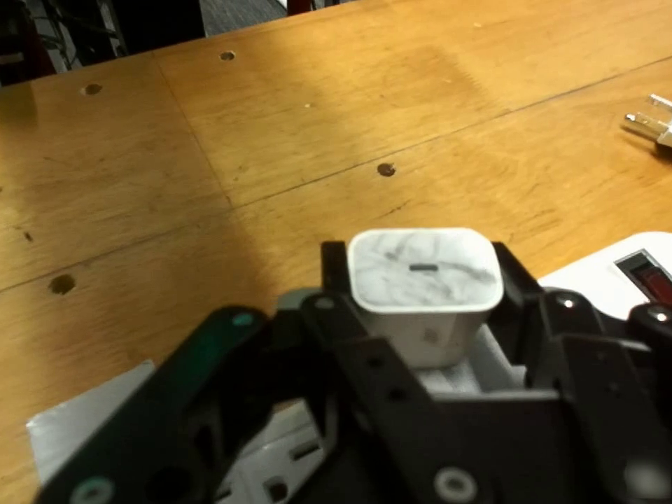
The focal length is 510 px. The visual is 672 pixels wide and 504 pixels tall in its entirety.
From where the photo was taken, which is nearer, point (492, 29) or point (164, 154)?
point (164, 154)

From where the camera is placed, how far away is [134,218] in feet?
0.812

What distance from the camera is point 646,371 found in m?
0.119

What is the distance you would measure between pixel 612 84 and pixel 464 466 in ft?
1.021

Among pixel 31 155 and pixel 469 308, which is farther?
pixel 31 155

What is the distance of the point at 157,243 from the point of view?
0.778 feet

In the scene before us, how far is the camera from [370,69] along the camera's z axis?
32.4cm

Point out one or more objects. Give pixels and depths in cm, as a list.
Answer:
- white plastic charger cube (424, 271): 14.8 cm

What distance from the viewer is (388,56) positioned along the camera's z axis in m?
0.333

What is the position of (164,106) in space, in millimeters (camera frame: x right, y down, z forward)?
(-101, -86, 302)

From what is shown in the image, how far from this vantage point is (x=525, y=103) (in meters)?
0.300

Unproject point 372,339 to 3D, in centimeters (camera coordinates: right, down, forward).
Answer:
(0.7, 1.8, 10.5)

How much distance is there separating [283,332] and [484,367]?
0.076m

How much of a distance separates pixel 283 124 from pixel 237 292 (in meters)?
0.115

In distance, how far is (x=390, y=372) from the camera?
3.75 inches

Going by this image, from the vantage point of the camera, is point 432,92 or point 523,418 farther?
point 432,92

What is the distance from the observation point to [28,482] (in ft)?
0.562

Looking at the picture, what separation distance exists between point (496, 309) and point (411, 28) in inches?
10.28
